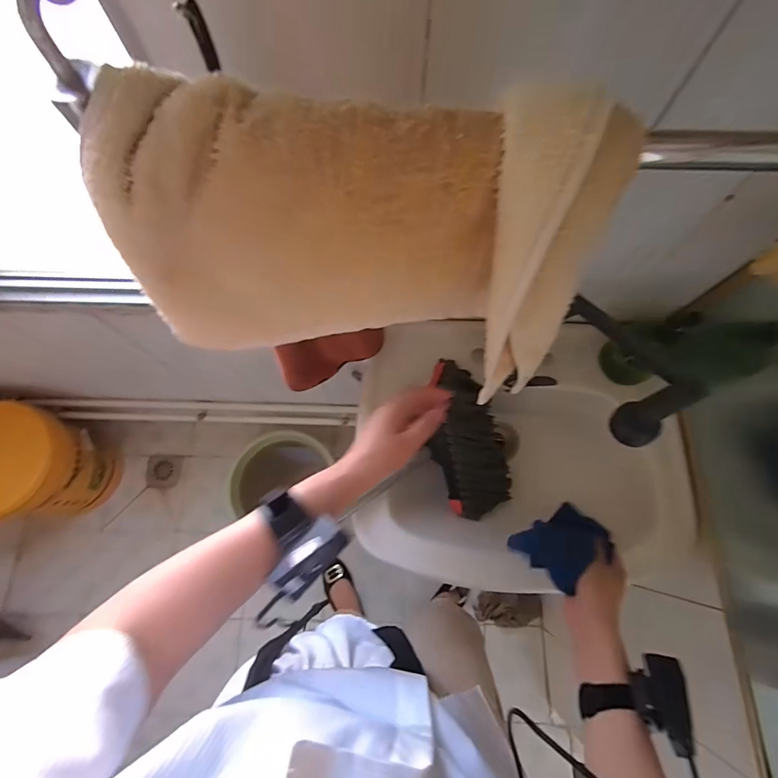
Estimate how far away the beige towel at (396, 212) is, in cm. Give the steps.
Edges: (79, 144), (637, 170)
Physical size ~ 32.1 cm
Size in pixels = sqrt((637 - 79)**2 + (170 - 144)**2) = 559 px
Focal length ~ 410 px
Depth = focal length * physical size / size in pixels = 410 * 32.1 / 559 = 23.5 cm
